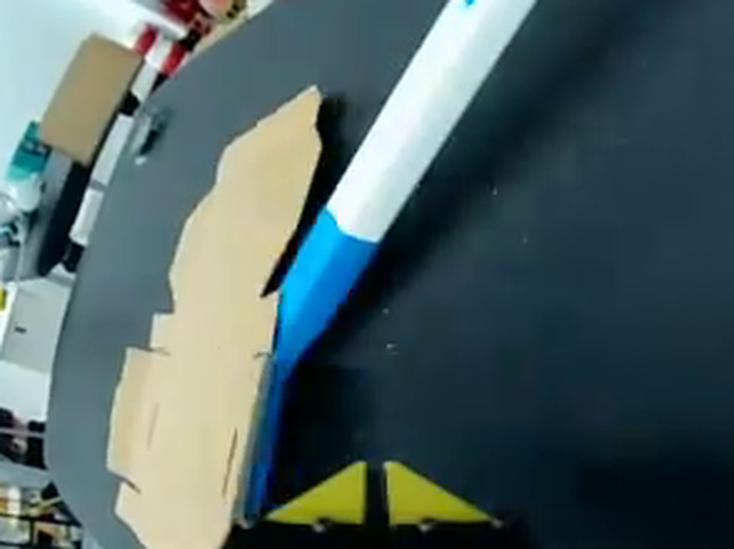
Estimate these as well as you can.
<question>Let me know the depth of the spot at (495,505). Round it.</question>
<answer>Depth: 22 cm.</answer>
<question>Let me know the depth of the spot at (345,527). Round it.</question>
<answer>Depth: 8 cm.</answer>
<question>Let me know the depth of the spot at (345,457). Round it.</question>
<answer>Depth: 28 cm.</answer>
<question>Let me know the depth of the spot at (88,48). Round it.</question>
<answer>Depth: 125 cm.</answer>
<question>Let me know the depth of the spot at (485,163). Round it.</question>
<answer>Depth: 28 cm.</answer>
<question>Let me know the depth of the spot at (725,38). Round it.</question>
<answer>Depth: 20 cm.</answer>
<question>Quick one: depth of the spot at (732,233)? Round it.</question>
<answer>I'd say 18 cm.</answer>
<question>How far is the spot at (88,48) located from the spot at (345,457)? Round it.</question>
<answer>It comes to 145 cm.</answer>
